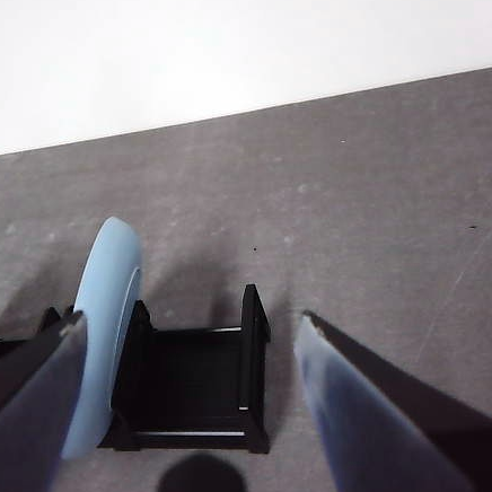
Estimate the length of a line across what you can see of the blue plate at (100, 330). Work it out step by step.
Actual span ≈ 18.4 cm
Opposite edges: (71, 458), (124, 223)
Span in the image = sqrt((124 - 71)^2 + (458 - 223)^2) = 241 px
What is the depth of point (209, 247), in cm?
60.8
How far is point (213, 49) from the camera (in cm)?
73.6
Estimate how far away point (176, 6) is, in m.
0.700
